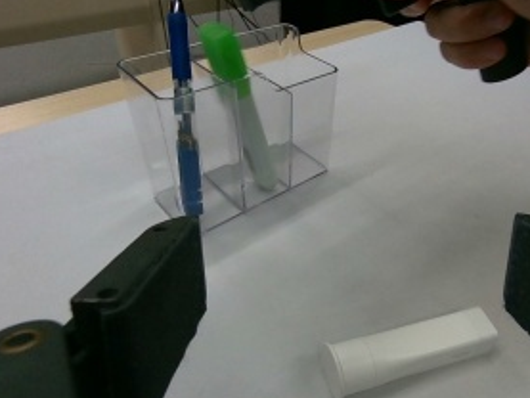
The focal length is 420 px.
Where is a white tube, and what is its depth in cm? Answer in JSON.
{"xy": [364, 362], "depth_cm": 19.4}
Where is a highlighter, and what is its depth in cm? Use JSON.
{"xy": [220, 41], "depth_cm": 22.5}
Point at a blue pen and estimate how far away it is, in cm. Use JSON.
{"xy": [178, 22], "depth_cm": 24.7}
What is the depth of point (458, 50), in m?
0.23
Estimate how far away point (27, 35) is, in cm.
134.9
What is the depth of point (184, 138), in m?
0.23
